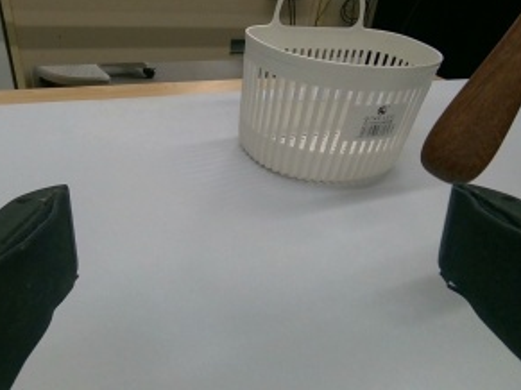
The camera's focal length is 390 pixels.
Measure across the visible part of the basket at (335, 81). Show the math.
Actual span: about 14.2 cm
Opposite edges: (246, 38), (414, 115)
Span in pixels = sqrt((414 - 246)^2 + (115 - 38)^2) = 185 px
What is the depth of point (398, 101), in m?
0.28
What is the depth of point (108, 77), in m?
1.90
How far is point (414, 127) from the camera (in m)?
0.44
